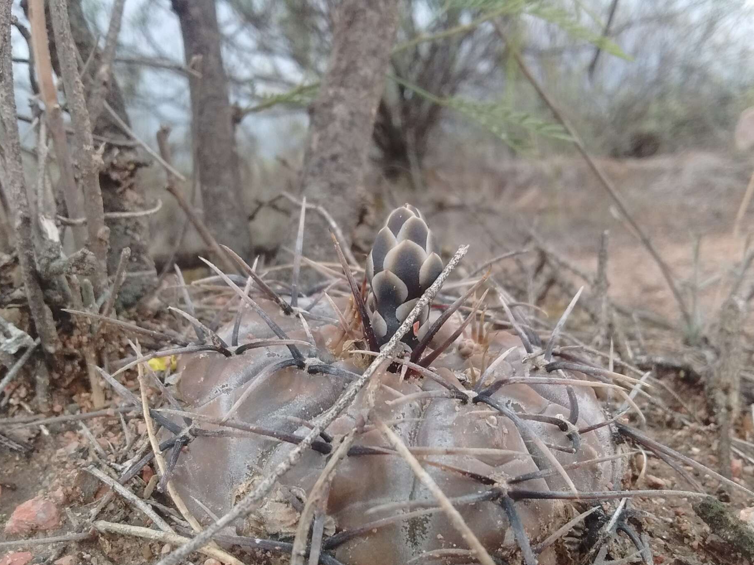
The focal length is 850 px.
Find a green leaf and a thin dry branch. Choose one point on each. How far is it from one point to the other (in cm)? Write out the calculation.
Green leaf: at (496, 118), depth ≈ 35.7 cm
Thin dry branch: at (599, 175), depth ≈ 31.7 cm
Gap in the image plane ≈ 4.5 cm
Depth gap = 35.7 - 31.7 = 4.0 cm
Straight-line distance = √(gap in the image plane² + depth gap²) = √(4.5² + 4.0²) = 6.0 cm
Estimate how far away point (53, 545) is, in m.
0.199
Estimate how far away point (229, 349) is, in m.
0.203
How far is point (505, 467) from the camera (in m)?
0.186
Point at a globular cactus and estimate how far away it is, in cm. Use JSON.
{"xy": [417, 398], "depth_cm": 18.4}
